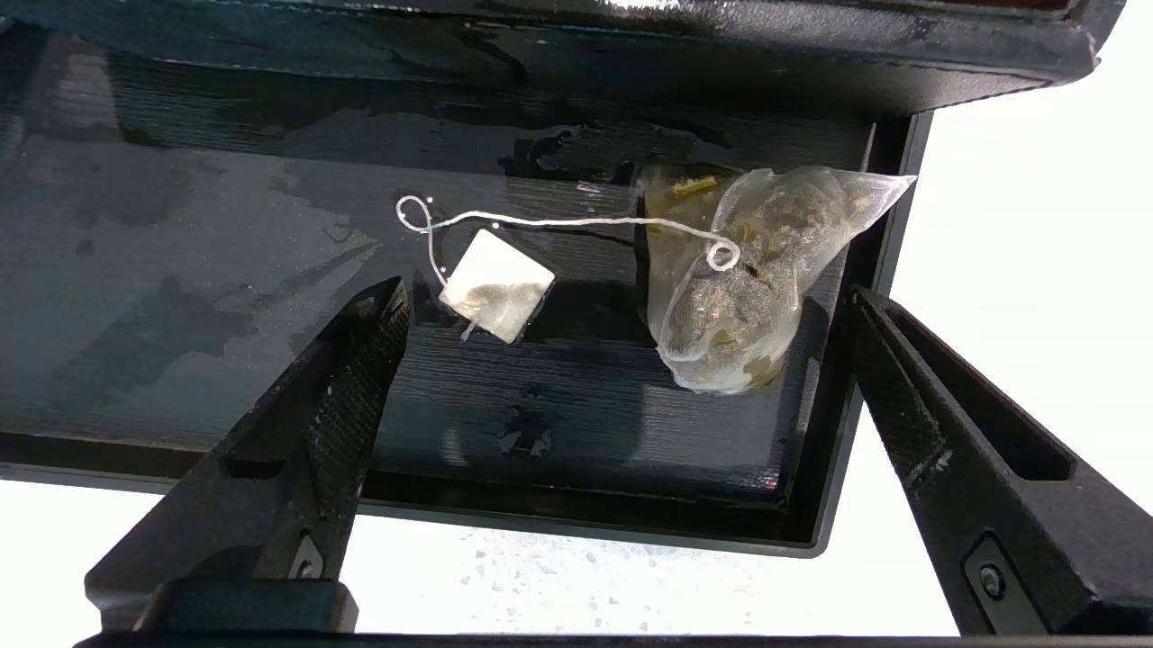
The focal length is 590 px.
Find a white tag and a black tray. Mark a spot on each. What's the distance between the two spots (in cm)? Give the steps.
White tag: at (496, 283), depth ≈ 14.4 cm
Black tray: at (630, 531), depth ≈ 15.4 cm
Gap across the image ≈ 7.3 cm
Depth gap = 15.4 - 14.4 = 1.0 cm
Straight-line distance = √(gap across the image² + depth gap²) = √(7.3² + 1.0²) = 7.4 cm
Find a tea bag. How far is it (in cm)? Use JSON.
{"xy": [748, 278], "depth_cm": 11.9}
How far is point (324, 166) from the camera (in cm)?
13.7
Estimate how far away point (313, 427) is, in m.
0.079
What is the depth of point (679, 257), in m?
0.123
